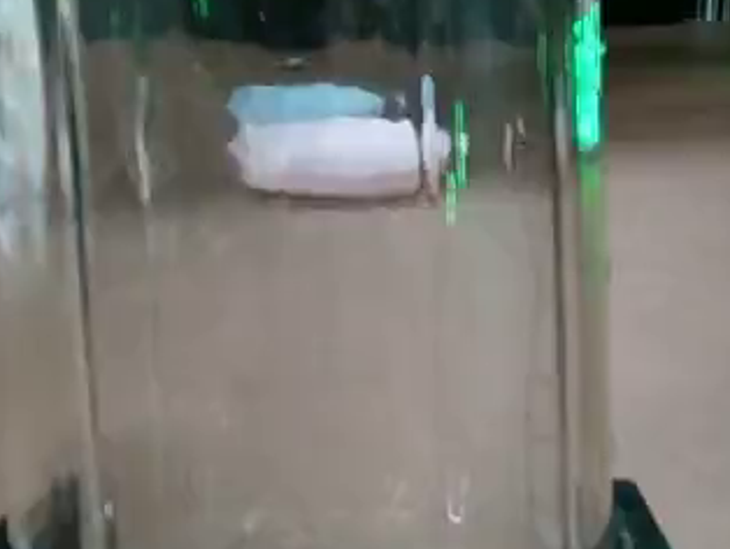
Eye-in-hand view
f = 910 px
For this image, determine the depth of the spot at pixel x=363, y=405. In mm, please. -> About 119mm.
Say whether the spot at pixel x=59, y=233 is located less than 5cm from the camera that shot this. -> No.
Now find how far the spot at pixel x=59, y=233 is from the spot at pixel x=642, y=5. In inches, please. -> That's roughly 52in.
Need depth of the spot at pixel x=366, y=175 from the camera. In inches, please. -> It's 4in away.
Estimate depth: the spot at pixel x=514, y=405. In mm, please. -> Maybe 124mm.
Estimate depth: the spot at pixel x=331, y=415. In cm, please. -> Somewhere near 12cm.
